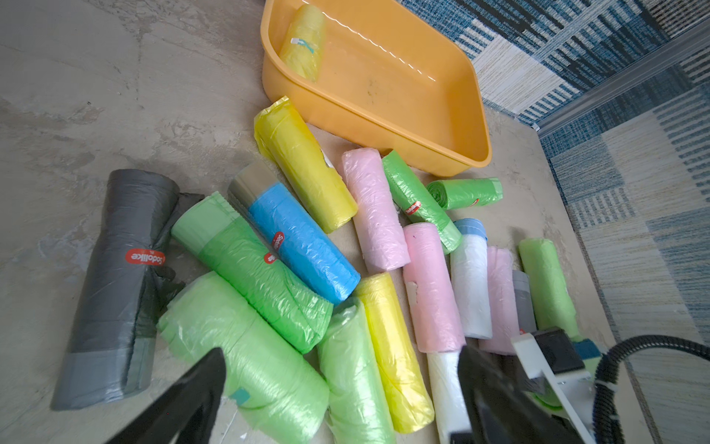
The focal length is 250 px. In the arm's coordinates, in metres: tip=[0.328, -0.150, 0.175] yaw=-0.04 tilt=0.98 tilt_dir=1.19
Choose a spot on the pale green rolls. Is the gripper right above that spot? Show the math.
Pale green rolls: pixel (250, 365)
Going straight down, the gripper lands at: (275, 346)
Gap right in the picture ≈ -0.017 m
Gap up in the picture ≈ -0.011 m
Picture right, in the arm's axes = (cos(yaw), sin(yaw)) = (cos(-0.04), sin(-0.04)) = (0.999, -0.040)
Picture up, in the arm's axes = (-sin(yaw), cos(yaw)) = (0.040, 0.999)
Move = gap right · picture right + gap up · picture up = -0.017 · (0.999, -0.040) + (-0.011) · (0.040, 0.999) = (-0.017, -0.010) m
New position = tip + move = (0.328, -0.150) + (-0.017, -0.010) = (0.311, -0.160) m
Length of the move = √((-0.017)² + (-0.010)²) = 0.01972 m
Lined up (within 0.02 m)? 0.01972 < 0.02, so yes
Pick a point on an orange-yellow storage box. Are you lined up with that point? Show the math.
Orange-yellow storage box: pixel (403, 96)
Going straight down, the gripper lands at: (275, 346)
Gap right in the picture ≈ 0.185 m
Gap up in the picture ≈ 0.361 m
Picture right, in the arm's axes = (cos(yaw), sin(yaw)) = (cos(-0.04), sin(-0.04)) = (0.999, -0.040)
Picture up, in the arm's axes = (-sin(yaw), cos(yaw)) = (0.040, 0.999)
Move = gap right · picture right + gap up · picture up = 0.185 · (0.999, -0.040) + 0.361 · (0.040, 0.999) = (0.199, 0.353) m
New position = tip + move = (0.328, -0.150) + (0.199, 0.353) = (0.527, 0.203) m
Length of the move = √(0.199² + 0.353²) = 0.405 m
Lined up (within 0.02 m)? 0.405 ≥ 0.02, so no
